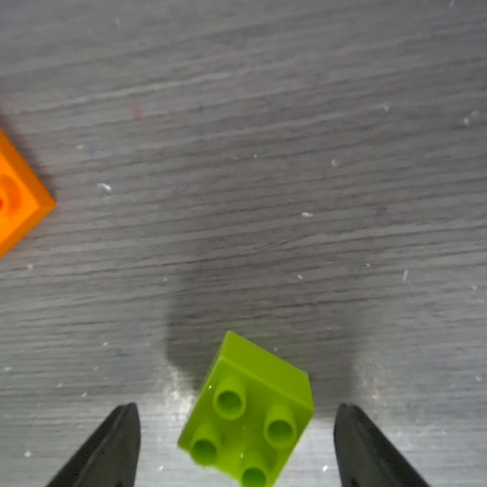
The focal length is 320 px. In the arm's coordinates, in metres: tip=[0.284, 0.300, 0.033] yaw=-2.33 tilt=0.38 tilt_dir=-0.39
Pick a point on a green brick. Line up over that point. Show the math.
Green brick: pixel (251, 413)
Where the gripper would land: (248, 419)
Gap right in the picture ≈ 0.002 m
Gap up in the picture ≈ 0.004 m
Picture right, in the arm's axes = (cos(yaw), sin(yaw)) = (cos(-2.33), sin(-2.33)) = (-0.688, -0.725)
Picture up, in the arm's axes = (-sin(yaw), cos(yaw)) = (0.725, -0.688)
Move = gap right × picture right + gap up × picture up = 0.002 × (-0.688, -0.725) + 0.004 × (0.725, -0.688) = (0.002, -0.004) m
New position = tip + move = (0.284, 0.300) + (0.002, -0.004) = (0.286, 0.296) m
Distance to move = √(0.002² + (-0.004)²) = 0.004 m
Lined up to begin with (within 0.02 m)? 0.004 < 0.02, so yes
